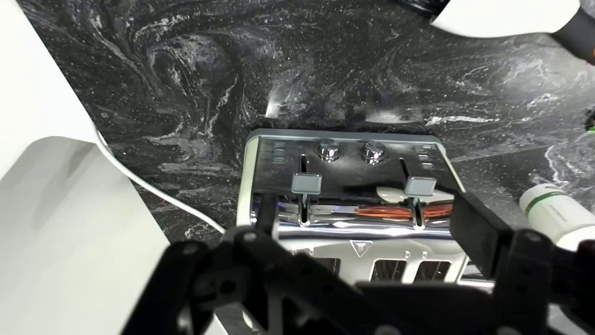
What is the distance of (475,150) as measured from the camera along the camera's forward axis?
19.99 inches

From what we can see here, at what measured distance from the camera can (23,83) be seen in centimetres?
70.7

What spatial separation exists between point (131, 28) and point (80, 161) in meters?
0.765

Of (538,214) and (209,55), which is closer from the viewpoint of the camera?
(209,55)

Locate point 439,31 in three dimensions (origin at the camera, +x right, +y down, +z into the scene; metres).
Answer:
(0.163, -0.162, 0.402)

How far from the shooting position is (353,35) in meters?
0.401

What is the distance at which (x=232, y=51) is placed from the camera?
15.92 inches

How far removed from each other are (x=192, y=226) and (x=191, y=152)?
146mm

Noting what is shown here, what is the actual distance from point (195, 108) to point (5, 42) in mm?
509

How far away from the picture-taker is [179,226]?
56.5cm

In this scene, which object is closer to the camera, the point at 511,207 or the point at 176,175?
the point at 176,175

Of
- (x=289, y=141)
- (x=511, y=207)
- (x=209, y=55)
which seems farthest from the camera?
(x=511, y=207)

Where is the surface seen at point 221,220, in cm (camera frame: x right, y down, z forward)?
(-13.0, 8.5, 56.0)

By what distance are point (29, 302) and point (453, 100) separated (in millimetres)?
871

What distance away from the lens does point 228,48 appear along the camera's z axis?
1.321 ft

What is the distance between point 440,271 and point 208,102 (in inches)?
13.71

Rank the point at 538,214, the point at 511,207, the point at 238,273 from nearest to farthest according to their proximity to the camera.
the point at 238,273 → the point at 538,214 → the point at 511,207

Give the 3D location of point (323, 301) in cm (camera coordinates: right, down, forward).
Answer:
(0.5, 3.2, 8.2)

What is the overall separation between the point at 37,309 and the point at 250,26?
2.338 ft

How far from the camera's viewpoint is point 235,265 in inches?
4.48

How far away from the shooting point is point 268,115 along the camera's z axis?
45.5 centimetres

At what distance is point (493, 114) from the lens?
0.471 metres

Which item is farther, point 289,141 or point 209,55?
point 289,141
